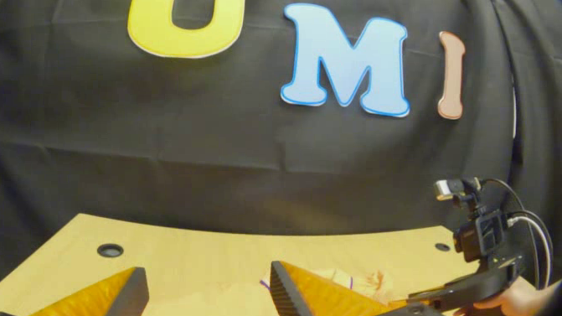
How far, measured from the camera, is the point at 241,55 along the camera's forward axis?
652mm

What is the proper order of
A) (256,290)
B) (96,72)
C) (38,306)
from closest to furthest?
1. (38,306)
2. (256,290)
3. (96,72)

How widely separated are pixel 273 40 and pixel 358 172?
47.4 cm

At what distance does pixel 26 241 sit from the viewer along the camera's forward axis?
21.61 inches

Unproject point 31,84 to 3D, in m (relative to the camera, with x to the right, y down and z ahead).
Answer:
(-0.700, -0.246, 0.491)

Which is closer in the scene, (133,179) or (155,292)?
(155,292)

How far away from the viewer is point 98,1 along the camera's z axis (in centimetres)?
52.0

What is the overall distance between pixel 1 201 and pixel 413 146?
135.1cm

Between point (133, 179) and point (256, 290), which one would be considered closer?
point (256, 290)

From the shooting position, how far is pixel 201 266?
502 millimetres

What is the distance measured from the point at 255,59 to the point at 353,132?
347 millimetres

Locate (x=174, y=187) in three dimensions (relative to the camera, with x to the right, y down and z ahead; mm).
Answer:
(-276, 91, 660)

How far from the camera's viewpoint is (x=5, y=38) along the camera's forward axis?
420 millimetres

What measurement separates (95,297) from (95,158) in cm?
65.3

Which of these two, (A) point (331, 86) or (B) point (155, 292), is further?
(A) point (331, 86)

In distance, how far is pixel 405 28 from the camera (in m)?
0.739

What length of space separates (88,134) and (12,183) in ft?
1.151

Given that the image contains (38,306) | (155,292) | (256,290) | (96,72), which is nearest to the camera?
(38,306)

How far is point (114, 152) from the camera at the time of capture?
603 millimetres

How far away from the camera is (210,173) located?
67.6cm

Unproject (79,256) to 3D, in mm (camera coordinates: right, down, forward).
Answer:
(-389, 240, 395)

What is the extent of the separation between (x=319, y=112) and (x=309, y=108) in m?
0.031

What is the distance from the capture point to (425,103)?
0.771 m
